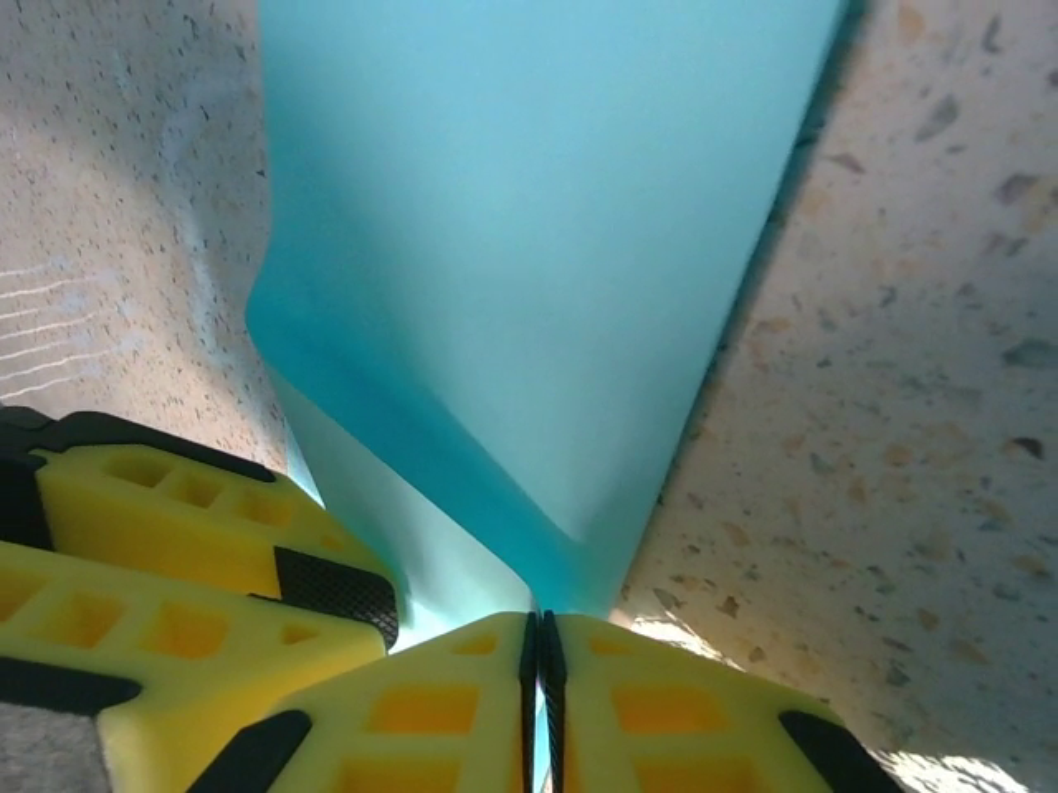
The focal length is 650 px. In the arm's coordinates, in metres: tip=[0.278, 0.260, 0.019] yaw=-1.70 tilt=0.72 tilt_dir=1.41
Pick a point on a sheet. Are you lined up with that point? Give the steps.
Sheet: pixel (544, 248)
Where the gripper would land, going straight down: (590, 599)
Gap right in the image ≈ -0.008 m
Gap up in the image ≈ 0.054 m
Image right, in the arm's axes = (cos(yaw), sin(yaw)) = (cos(-1.70), sin(-1.70)) = (-0.129, -0.992)
Image up, in the arm's axes = (-sin(yaw), cos(yaw)) = (0.992, -0.129)
Move = gap right * image right + gap up * image up = -0.008 * (-0.129, -0.992) + 0.054 * (0.992, -0.129) = (0.055, 0.001) m
New position = tip + move = (0.278, 0.260) + (0.055, 0.001) = (0.333, 0.261) m
Distance to move = sqrt(0.055^2 + 0.001^2) = 0.055 m
Lined up (within 0.02 m)? 0.055 >= 0.02, so no
